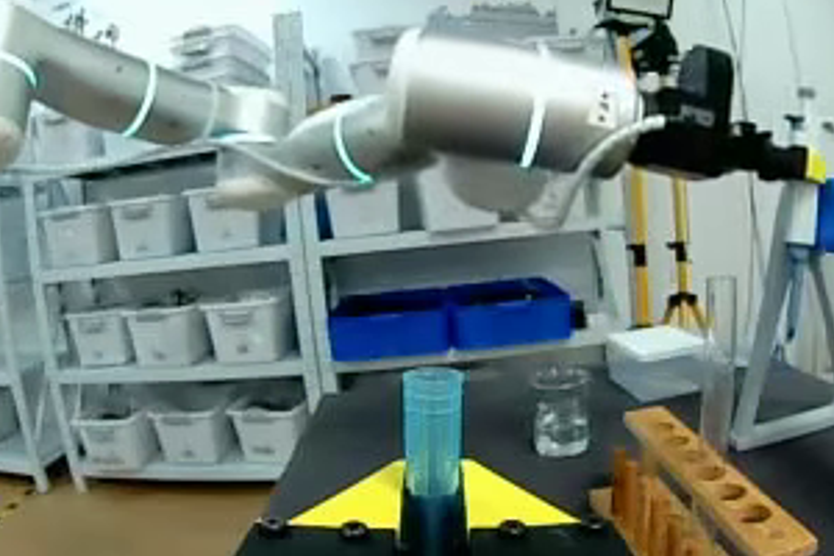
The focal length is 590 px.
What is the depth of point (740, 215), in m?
2.561
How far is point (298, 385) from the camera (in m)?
2.352
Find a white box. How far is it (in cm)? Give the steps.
Pixel: (248, 326)
Edges: (245, 292), (252, 359)
Span in the image = sqrt((252 - 245)**2 + (359 - 292)**2) = 67 px
Actual span ~ 24.5 cm
Distance from the camera = focal length * actual span / span in the image = 590 * 24.5 / 67 = 215.7 cm
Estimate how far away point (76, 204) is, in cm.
242.0
